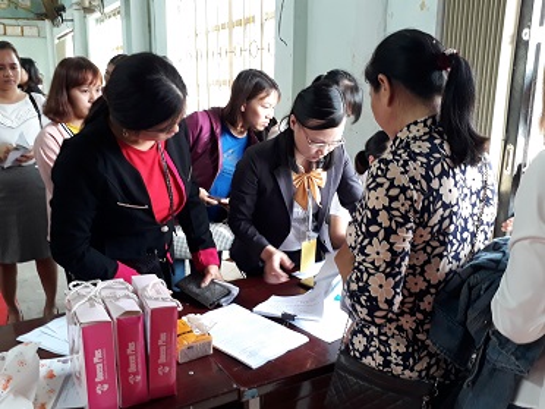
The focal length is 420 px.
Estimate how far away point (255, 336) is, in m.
1.117
